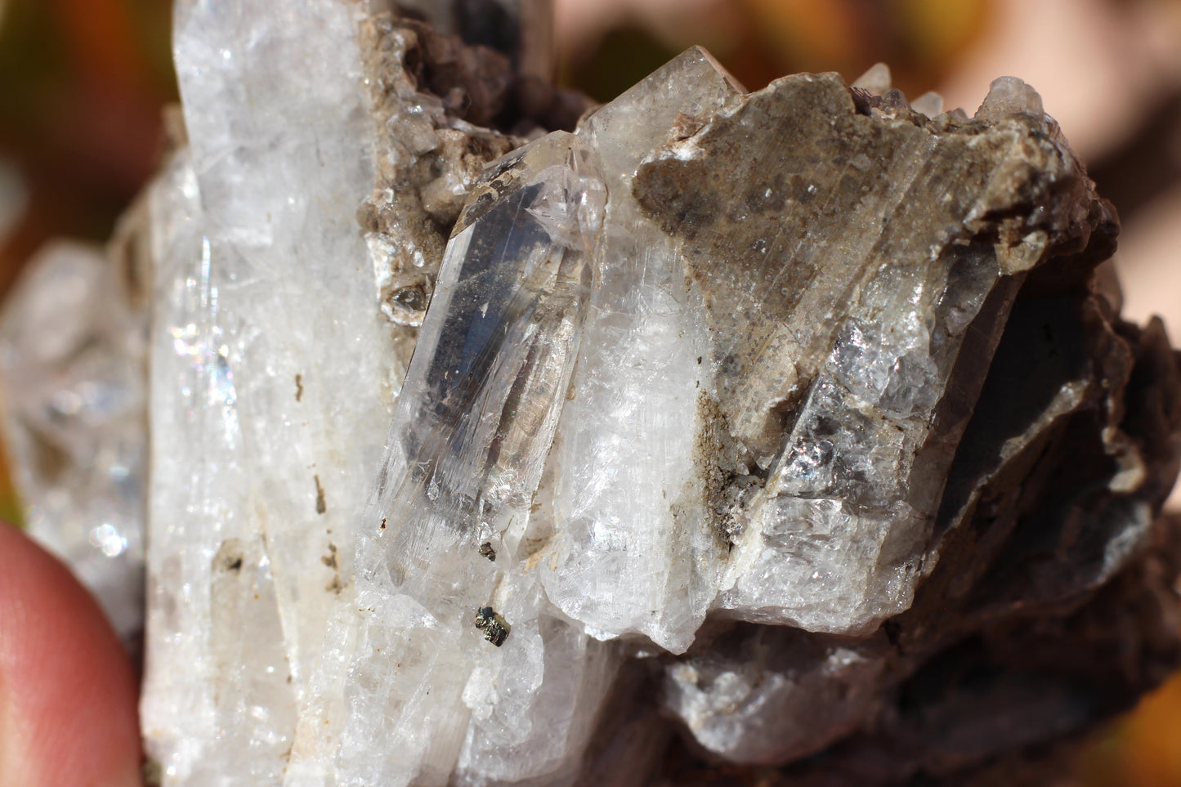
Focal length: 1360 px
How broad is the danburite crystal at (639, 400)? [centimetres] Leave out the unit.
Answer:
1.0
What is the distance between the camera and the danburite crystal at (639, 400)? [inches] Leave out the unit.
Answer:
3.8
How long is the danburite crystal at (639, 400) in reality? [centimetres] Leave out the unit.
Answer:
4.0
